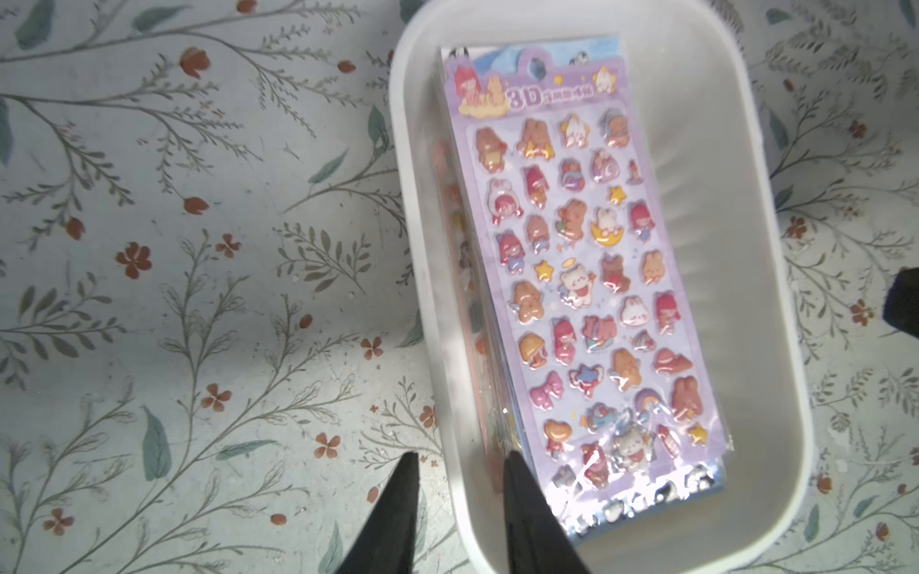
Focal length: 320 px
[INFO] the storage box at (745, 323) side relative to gripper (left/right): right
[INFO] the stickers at (592, 278) left or right of hand: right
[INFO] vertical aim offset for the stickers at (592, 278), gripper frame: 24 millimeters up
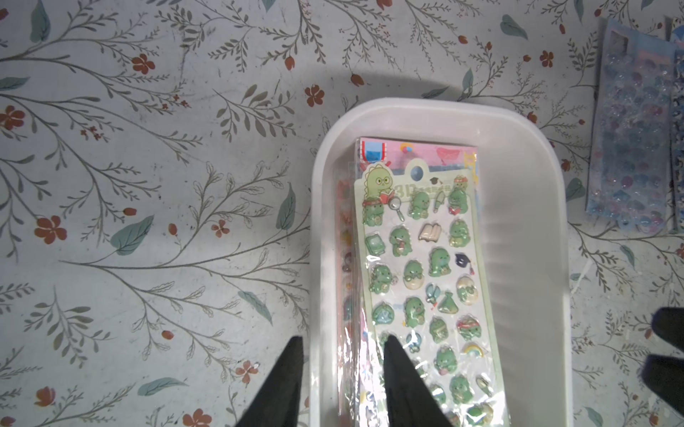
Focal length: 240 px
[INFO] the pink sheet at (418, 151) side relative to gripper (left/right): right
[INFO] vertical aim offset for the pink sheet at (418, 151), gripper frame: 47 millimeters up
